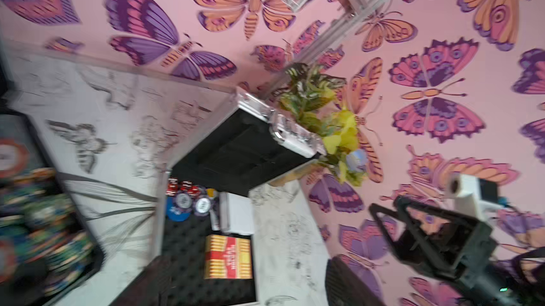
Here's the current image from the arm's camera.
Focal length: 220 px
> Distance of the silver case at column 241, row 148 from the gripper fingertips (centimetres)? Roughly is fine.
28
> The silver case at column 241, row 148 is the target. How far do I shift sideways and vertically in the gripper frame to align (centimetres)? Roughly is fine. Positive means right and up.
-1, -8
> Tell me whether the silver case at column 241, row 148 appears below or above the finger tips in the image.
above
